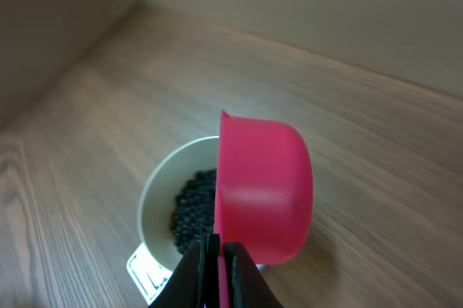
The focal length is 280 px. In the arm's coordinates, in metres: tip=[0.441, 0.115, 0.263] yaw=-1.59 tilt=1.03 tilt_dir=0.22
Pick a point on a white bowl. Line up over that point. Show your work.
White bowl: pixel (193, 158)
Going straight down, the gripper lands at: (305, 304)
Gap right in the picture: about -0.113 m
Gap up in the picture: about 0.172 m
Picture right, in the arm's axes = (cos(yaw), sin(yaw)) = (cos(-1.59), sin(-1.59)) = (-0.019, -1.000)
Picture up, in the arm's axes = (-sin(yaw), cos(yaw)) = (1.000, -0.019)
Move = gap right * picture right + gap up * picture up = -0.113 * (-0.019, -1.000) + 0.172 * (1.000, -0.019) = (0.174, 0.110) m
Target = tip + move = (0.441, 0.115) + (0.174, 0.110) = (0.615, 0.225) m
Distance to move = sqrt(0.174^2 + 0.110^2) = 0.206 m
Lined up before moving (within 0.02 m)? 0.206 >= 0.02, so no
